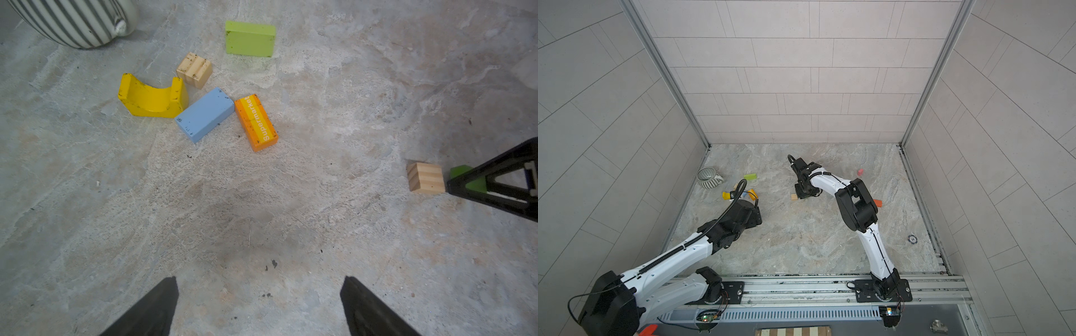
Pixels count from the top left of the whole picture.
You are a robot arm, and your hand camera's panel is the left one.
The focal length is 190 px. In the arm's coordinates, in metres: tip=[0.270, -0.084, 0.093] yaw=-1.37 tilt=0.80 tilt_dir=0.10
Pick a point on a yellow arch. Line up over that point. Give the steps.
Yellow arch: pixel (151, 97)
Spot straight below the gripper: (247, 269)
Offset right in the image ≈ -0.109 m
Offset up in the image ≈ 0.165 m
Image right, in the arm's axes = (cos(yaw), sin(yaw)) = (cos(-1.37), sin(-1.37)) = (0.199, -0.980)
Image up, in the arm's axes = (-sin(yaw), cos(yaw)) = (0.980, 0.199)
Move = offset right * image right + offset up * image up = -0.109 * (0.199, -0.980) + 0.165 * (0.980, 0.199) = (0.140, 0.140) m
Goal = tip + move = (0.270, -0.084) + (0.140, 0.140) = (0.410, 0.056) m
Distance to move = sqrt(0.140^2 + 0.140^2) = 0.198 m
Lined up before moving (within 0.02 m)? 0.198 >= 0.02, so no
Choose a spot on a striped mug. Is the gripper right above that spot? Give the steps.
Striped mug: pixel (76, 20)
Spot straight below the gripper: (247, 269)
Offset right in the image ≈ -0.177 m
Offset up in the image ≈ 0.219 m
Image right, in the arm's axes = (cos(yaw), sin(yaw)) = (cos(-1.37), sin(-1.37)) = (0.199, -0.980)
Image up, in the arm's axes = (-sin(yaw), cos(yaw)) = (0.980, 0.199)
Move = offset right * image right + offset up * image up = -0.177 * (0.199, -0.980) + 0.219 * (0.980, 0.199) = (0.179, 0.217) m
Goal = tip + move = (0.270, -0.084) + (0.179, 0.217) = (0.449, 0.133) m
Distance to move = sqrt(0.179^2 + 0.217^2) = 0.281 m
Lined up (within 0.02 m)? 0.281 >= 0.02, so no
